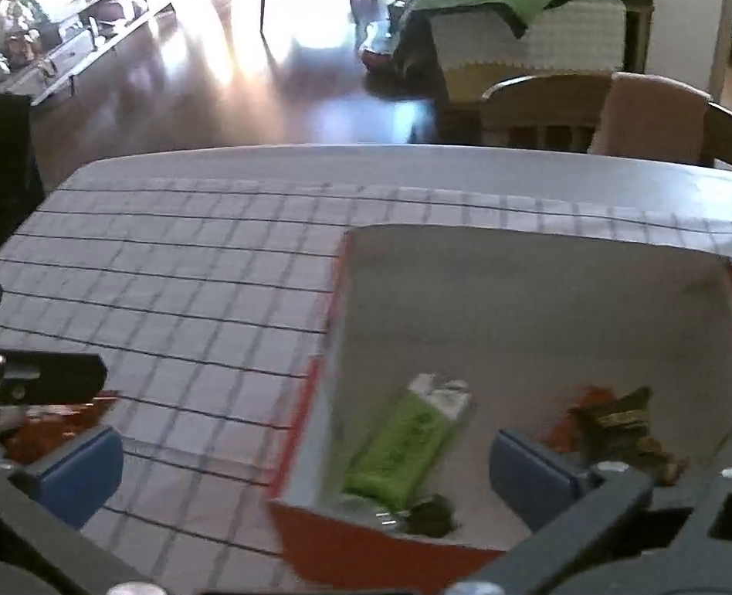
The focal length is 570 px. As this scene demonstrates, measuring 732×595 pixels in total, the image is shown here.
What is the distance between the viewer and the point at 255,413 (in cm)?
41.2

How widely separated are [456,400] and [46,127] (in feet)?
10.021

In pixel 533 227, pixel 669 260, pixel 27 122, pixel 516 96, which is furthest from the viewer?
pixel 27 122

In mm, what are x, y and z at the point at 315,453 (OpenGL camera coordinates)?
(-27, -86, -309)

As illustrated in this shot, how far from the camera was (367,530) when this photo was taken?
0.229 meters

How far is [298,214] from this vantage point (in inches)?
22.95

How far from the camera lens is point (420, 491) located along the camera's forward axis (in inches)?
13.73

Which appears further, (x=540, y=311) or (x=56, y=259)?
(x=56, y=259)

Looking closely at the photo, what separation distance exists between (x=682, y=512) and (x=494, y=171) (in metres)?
0.580

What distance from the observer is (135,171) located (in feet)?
2.230

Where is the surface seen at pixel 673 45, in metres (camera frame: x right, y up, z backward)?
(1.187, 0.938, -1.803)

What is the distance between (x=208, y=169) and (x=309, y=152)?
0.123 meters

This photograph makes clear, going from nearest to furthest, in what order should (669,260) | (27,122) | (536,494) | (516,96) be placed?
(536,494)
(669,260)
(516,96)
(27,122)

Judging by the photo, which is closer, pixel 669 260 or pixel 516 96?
pixel 669 260

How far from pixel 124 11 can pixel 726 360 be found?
3.940 meters

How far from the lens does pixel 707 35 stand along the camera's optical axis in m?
1.753

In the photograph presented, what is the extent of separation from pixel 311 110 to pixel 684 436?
244.3 cm

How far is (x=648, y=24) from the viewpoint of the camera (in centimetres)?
175.2

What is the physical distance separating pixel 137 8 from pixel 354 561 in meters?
4.112

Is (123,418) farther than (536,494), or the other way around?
(123,418)

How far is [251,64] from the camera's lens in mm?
3037

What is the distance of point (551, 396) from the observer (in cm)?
39.8

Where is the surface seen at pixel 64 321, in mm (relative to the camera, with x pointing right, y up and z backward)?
(-286, -22, -493)
